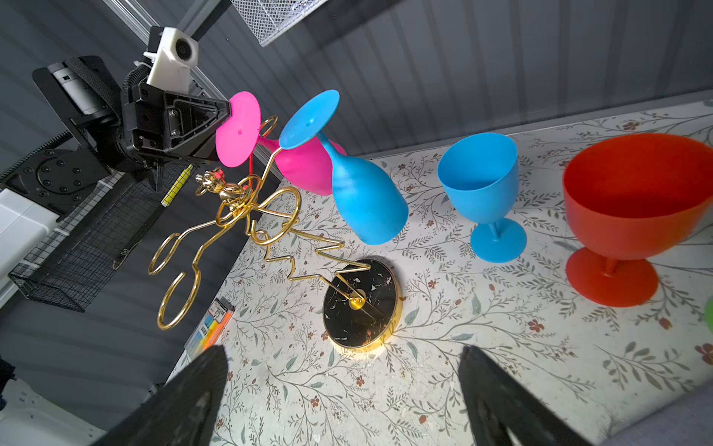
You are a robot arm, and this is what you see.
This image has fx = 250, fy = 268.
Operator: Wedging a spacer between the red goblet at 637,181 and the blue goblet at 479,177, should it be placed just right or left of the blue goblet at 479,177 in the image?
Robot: right
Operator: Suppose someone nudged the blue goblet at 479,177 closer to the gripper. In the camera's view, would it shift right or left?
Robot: left
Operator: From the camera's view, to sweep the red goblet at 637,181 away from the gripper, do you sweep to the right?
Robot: yes
